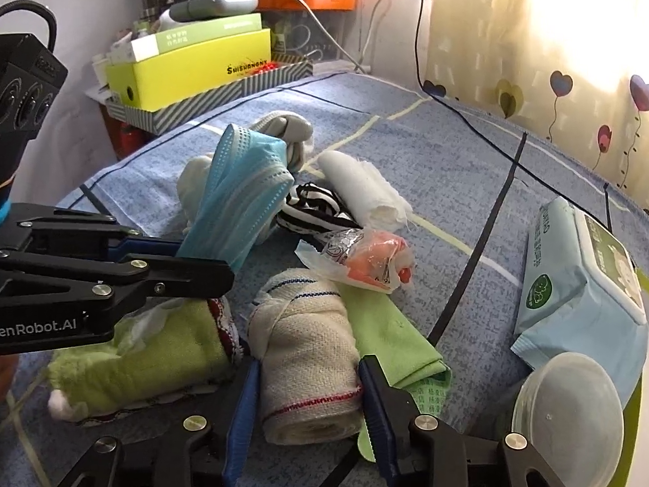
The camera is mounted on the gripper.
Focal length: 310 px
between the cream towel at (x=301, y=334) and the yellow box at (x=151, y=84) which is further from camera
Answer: The yellow box is further away.
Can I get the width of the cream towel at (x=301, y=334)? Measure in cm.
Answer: That'd be about 3.7 cm.
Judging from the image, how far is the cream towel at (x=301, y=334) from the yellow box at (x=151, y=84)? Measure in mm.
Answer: Approximately 442 mm.
